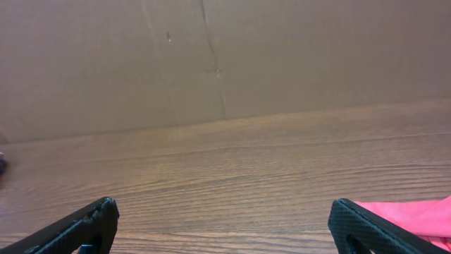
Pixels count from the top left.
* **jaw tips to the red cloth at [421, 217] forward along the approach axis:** 13 cm
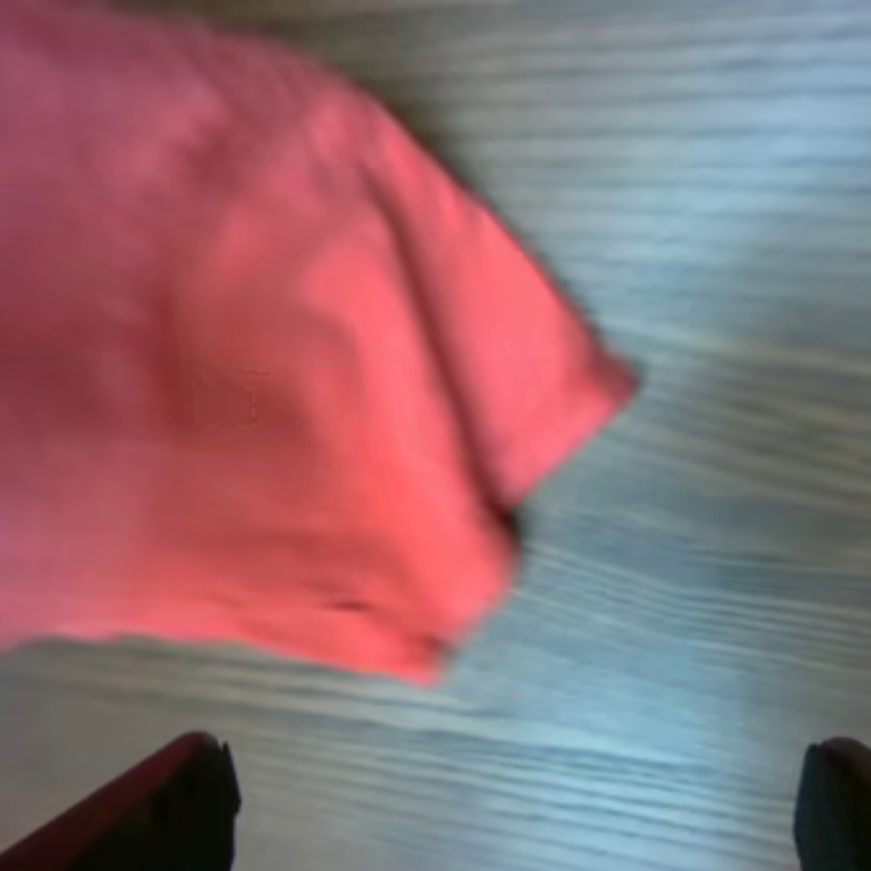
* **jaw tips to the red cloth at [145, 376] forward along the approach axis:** 24 cm
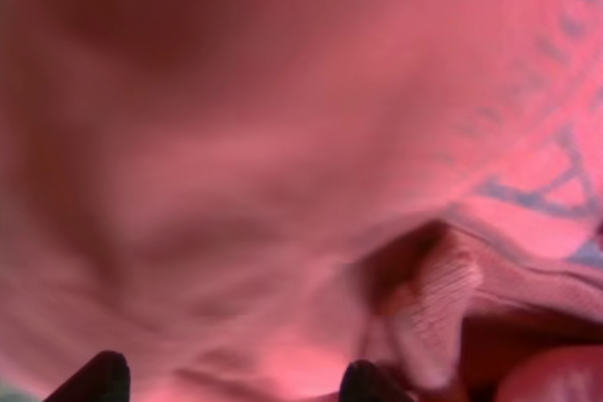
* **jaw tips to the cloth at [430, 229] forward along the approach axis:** 7 cm
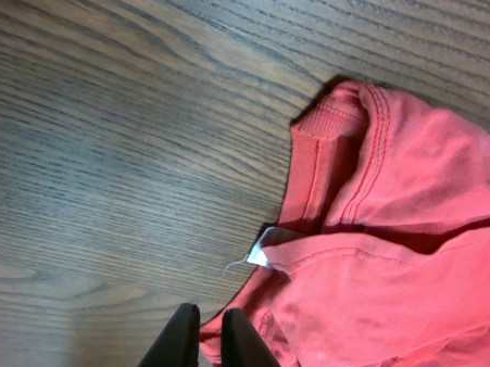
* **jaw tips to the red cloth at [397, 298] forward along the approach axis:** 12 cm
